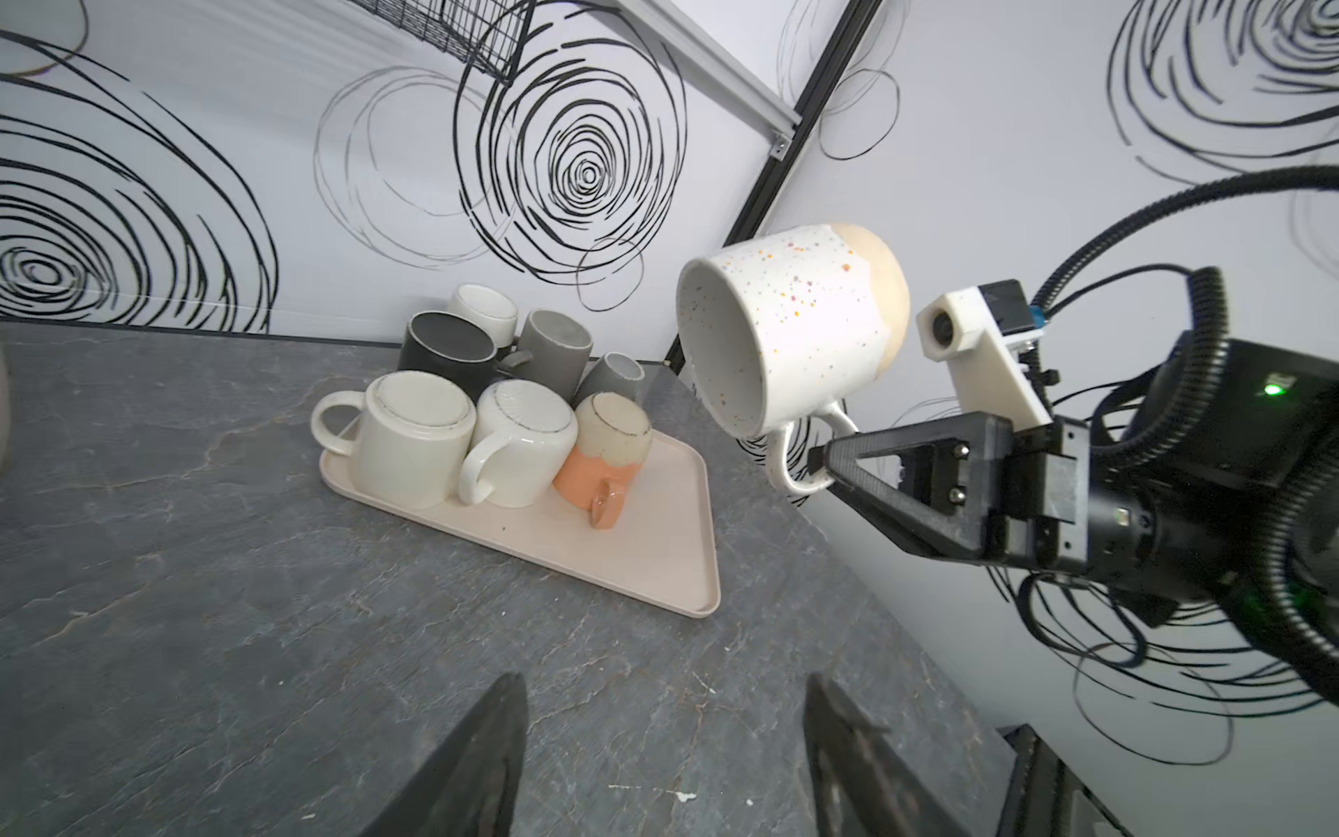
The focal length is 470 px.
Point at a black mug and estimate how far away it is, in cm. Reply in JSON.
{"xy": [448, 347], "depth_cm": 42.8}
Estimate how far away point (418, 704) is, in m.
0.300
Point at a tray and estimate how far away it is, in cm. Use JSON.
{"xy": [653, 559], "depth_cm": 48.8}
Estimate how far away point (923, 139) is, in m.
0.635
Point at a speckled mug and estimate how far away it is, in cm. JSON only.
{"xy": [797, 303], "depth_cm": 20.5}
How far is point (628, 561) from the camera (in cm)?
47.1
